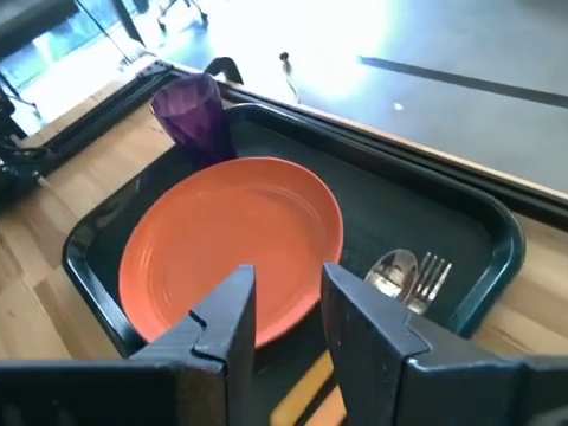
Point (150,20) appears at a camera distance of 331 centimeters.
The distance from the camera to point (250,260) is 42 centimeters.
Out of point (167,244) and point (259,37), closest to the camera is point (167,244).
The Euclidean distance from point (259,37) to point (365,217) measures 257 centimeters.
